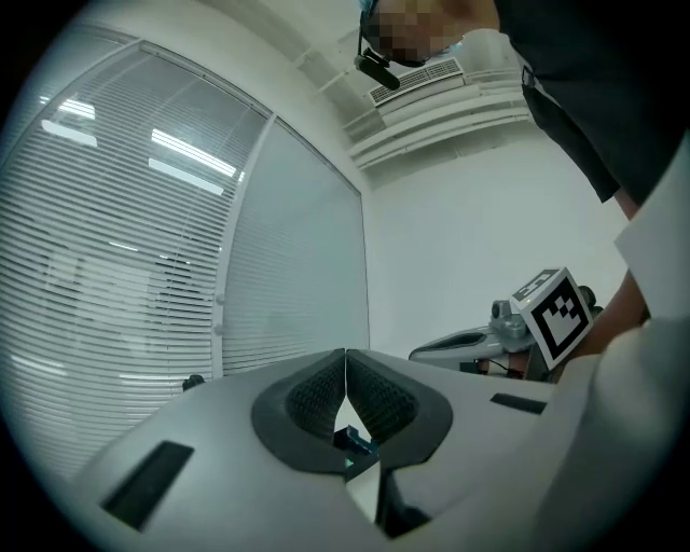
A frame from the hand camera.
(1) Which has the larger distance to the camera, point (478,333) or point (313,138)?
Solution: point (313,138)
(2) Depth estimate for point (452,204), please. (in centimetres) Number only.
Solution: 130.4
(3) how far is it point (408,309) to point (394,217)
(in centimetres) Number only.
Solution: 93.6
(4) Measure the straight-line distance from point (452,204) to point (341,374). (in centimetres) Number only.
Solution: 173.7
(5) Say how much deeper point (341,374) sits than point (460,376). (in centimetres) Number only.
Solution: 3.3
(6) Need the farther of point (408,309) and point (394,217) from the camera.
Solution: point (394,217)
